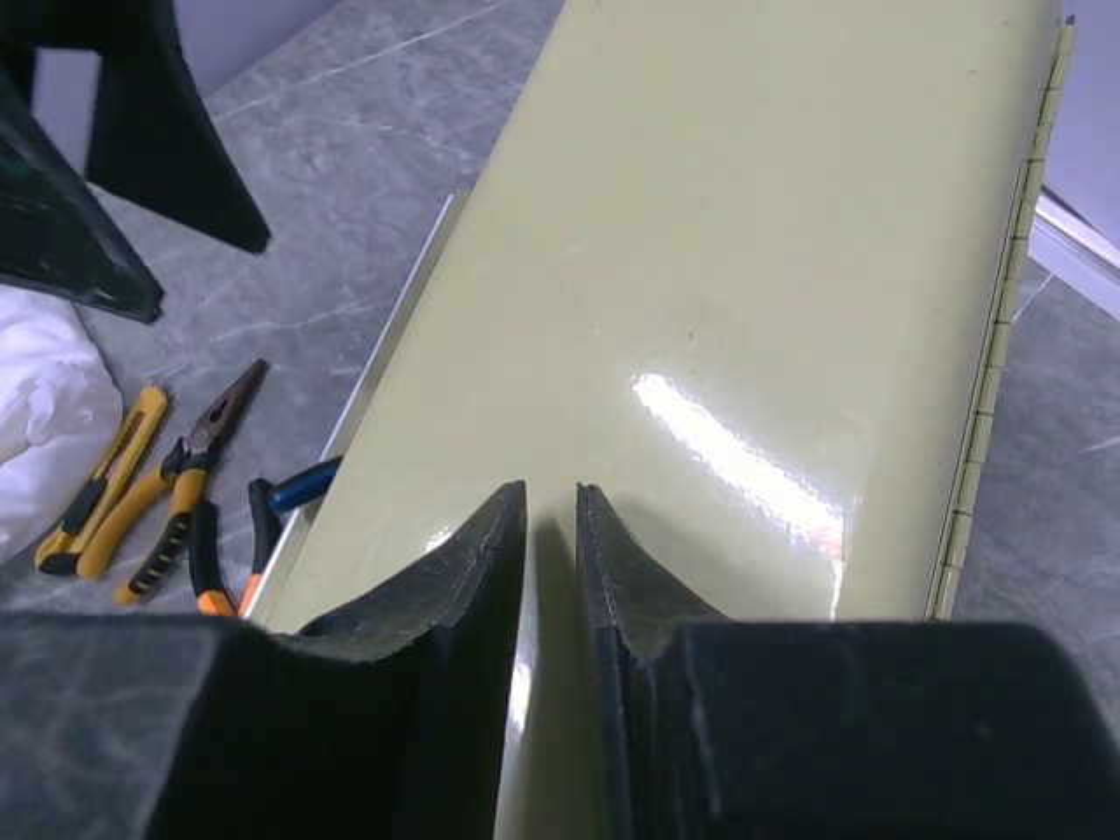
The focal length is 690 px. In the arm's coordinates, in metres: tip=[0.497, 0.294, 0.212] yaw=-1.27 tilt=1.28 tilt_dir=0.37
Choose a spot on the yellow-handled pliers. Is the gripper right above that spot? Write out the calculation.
Yellow-handled pliers: at (184, 471)
Where the gripper would land: (557, 510)
Offset right in the picture ≈ -0.281 m
Offset up in the picture ≈ 0.087 m
Picture right, in the arm's axes = (cos(yaw), sin(yaw)) = (cos(-1.27), sin(-1.27)) = (0.296, -0.955)
Picture up, in the arm's axes = (-sin(yaw), cos(yaw)) = (0.955, 0.296)
Move = offset right * picture right + offset up * picture up = -0.281 * (0.296, -0.955) + 0.087 * (0.955, 0.296) = (0.000, 0.294) m
New position = tip + move = (0.497, 0.294) + (0.000, 0.294) = (0.497, 0.588) m
Length of the move = sqrt(0.000^2 + 0.294^2) = 0.294 m
Lined up (within 0.02 m)? 0.294 >= 0.02, so no
